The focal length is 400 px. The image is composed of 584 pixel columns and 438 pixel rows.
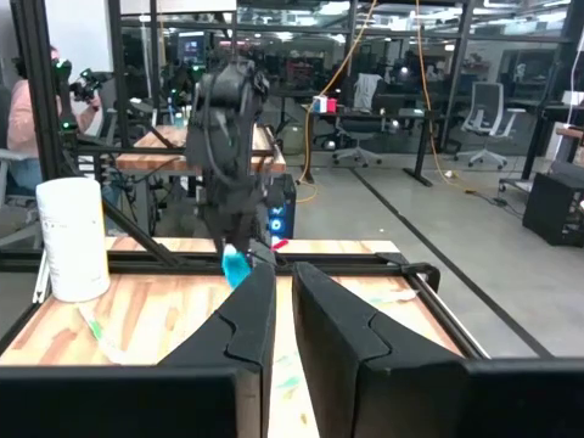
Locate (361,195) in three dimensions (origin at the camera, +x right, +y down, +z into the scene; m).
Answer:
(0.658, -0.229, 3.902)

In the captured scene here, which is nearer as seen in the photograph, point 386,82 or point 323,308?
point 323,308

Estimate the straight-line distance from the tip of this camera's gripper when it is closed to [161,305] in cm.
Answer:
66.2

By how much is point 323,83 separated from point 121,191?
3.042 m

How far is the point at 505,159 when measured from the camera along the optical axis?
15.830 ft

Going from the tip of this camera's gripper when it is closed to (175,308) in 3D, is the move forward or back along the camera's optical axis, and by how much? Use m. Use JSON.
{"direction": "forward", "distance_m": 0.601}

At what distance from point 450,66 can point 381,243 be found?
415.9cm

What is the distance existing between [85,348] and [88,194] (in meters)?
0.259

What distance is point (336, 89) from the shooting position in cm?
430.8

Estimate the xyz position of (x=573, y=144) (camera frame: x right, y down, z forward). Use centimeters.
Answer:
(231.1, -61.8, 350.7)

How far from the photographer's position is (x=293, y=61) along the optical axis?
4.279 metres

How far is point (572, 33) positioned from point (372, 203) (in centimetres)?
262.1

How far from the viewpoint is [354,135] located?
15.519ft

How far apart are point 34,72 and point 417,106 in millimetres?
4297

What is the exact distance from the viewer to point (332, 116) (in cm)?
394.3

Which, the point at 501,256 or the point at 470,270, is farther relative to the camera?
the point at 501,256

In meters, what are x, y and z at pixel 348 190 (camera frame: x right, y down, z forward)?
(0.546, -0.283, 4.003)

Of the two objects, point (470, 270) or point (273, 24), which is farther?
point (273, 24)

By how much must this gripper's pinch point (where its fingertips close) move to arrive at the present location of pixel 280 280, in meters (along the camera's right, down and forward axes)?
(-0.025, 0.110, 0.726)

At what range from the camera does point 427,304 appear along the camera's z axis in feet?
2.579

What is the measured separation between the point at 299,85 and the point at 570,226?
9.044 feet

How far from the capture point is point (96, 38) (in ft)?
11.052

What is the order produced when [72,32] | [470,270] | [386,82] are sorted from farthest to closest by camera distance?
[386,82] → [72,32] → [470,270]

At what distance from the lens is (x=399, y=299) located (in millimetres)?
797

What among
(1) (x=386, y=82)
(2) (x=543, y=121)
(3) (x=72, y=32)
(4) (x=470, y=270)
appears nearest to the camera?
(4) (x=470, y=270)

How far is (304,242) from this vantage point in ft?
3.236

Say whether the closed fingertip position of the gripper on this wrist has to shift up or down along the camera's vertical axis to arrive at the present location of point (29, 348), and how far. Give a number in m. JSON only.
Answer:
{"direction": "down", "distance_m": 0.184}
